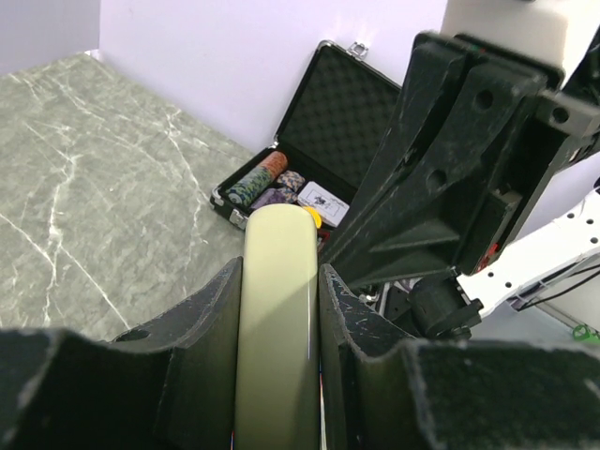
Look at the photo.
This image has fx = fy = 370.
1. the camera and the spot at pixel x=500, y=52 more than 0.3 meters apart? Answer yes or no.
no
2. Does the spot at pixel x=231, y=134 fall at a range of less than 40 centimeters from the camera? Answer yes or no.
no
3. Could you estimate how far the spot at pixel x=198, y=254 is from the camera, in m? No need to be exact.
About 0.51 meters.
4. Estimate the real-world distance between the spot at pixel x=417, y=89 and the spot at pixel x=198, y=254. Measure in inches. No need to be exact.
About 17 inches, straight-line.
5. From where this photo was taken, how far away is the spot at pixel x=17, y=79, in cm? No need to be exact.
The depth is 59 centimeters.
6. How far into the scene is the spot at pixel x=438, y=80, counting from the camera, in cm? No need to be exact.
It's roughly 15 centimeters from the lens.
